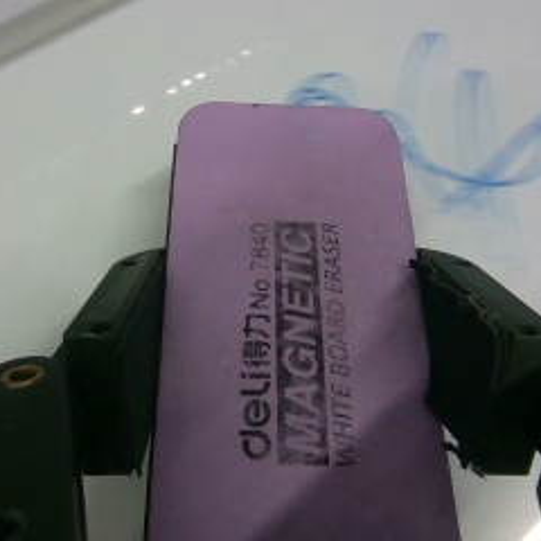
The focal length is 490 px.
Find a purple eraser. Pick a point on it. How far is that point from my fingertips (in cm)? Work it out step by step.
Where the fingertips would meet: at (285, 303), depth ≈ 11.4 cm
Purple eraser: at (300, 456), depth ≈ 7.5 cm
Forward = object depth - fingertip depth = 7.5 - 11.4 = -3.9 cm
Right of the fingertips ≈ -0.1 cm
Down from the fingertips ≈ 2.1 cm
Straight-line distance = √(forward² + right² + down²) = √((-3.9)² + (-0.1)² + 2.1²) = 4.4 cm
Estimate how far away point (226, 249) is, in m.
0.09
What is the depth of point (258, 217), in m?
0.09
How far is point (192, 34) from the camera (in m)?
0.16
